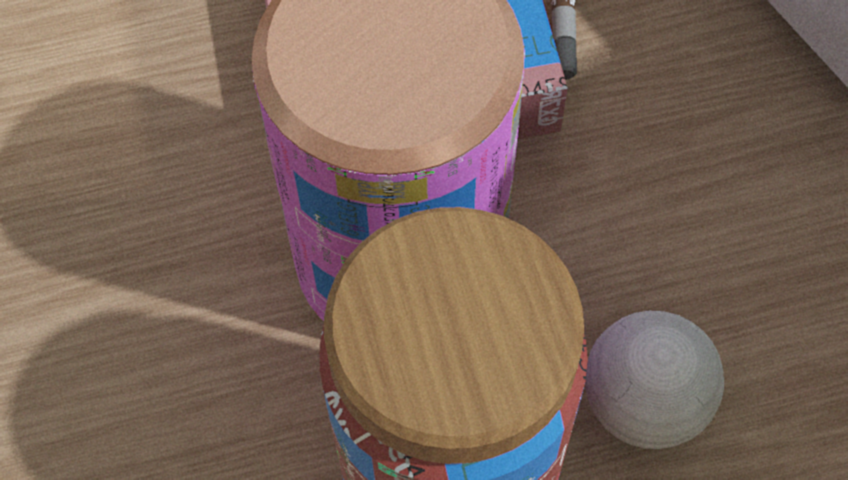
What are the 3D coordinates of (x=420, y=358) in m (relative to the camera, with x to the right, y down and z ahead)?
(-0.001, 0.025, 0.296)

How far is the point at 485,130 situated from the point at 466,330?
54 millimetres

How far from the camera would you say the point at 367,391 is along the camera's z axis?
29.3cm

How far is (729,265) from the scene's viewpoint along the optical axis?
17.44 inches

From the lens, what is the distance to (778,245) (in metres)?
0.45

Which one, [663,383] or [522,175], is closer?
[663,383]

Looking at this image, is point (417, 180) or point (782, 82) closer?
point (417, 180)

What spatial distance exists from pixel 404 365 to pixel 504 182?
86 mm

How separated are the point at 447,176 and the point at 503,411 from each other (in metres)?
0.07

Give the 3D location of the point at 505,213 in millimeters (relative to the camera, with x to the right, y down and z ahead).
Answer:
(23, -7, 390)

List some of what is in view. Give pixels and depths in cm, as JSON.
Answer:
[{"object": "jar", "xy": [452, 352], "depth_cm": 29.6}, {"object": "ball", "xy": [654, 379], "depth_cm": 38.6}]

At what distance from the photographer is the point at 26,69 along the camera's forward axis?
477 mm

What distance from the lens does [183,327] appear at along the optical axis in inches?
17.15

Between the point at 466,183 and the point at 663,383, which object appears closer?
the point at 466,183

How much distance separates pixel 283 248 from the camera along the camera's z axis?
17.61 inches

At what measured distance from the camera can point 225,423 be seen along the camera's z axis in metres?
0.42

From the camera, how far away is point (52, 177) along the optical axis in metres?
0.46

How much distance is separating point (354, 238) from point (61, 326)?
126mm
